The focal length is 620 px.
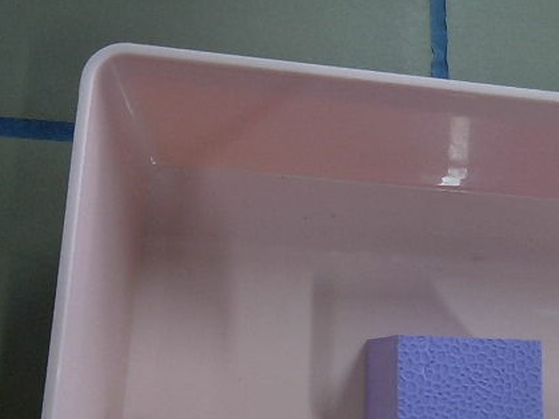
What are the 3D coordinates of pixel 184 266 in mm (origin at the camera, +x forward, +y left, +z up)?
(307, 47, -28)

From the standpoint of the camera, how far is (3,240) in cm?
30.2

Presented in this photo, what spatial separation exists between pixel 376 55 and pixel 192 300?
167 mm

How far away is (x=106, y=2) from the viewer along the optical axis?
1.107 ft

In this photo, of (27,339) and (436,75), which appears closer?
(27,339)

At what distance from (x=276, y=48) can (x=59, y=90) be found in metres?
0.115

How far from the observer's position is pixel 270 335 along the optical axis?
303 mm

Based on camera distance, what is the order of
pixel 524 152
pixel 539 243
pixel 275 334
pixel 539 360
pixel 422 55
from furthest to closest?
1. pixel 422 55
2. pixel 539 243
3. pixel 275 334
4. pixel 524 152
5. pixel 539 360

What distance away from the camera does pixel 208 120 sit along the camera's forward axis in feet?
0.878

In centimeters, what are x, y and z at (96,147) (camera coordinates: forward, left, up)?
(22.4, 6.5, 2.2)

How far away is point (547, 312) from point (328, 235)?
12.2cm

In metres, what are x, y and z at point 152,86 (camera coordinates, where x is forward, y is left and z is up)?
(0.241, 0.048, 0.047)

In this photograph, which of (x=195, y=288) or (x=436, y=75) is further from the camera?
(x=436, y=75)

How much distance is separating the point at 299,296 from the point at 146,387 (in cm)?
8.6

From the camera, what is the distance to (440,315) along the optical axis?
1.030 ft

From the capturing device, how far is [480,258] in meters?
0.323

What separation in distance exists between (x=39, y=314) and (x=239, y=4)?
192 millimetres

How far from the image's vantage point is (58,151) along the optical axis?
31.5 centimetres

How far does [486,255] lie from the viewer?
324mm

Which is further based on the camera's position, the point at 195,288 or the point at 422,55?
the point at 422,55

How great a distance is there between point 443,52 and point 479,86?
12.8cm

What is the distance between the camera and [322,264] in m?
0.314

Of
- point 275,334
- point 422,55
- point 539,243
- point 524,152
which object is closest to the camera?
point 524,152
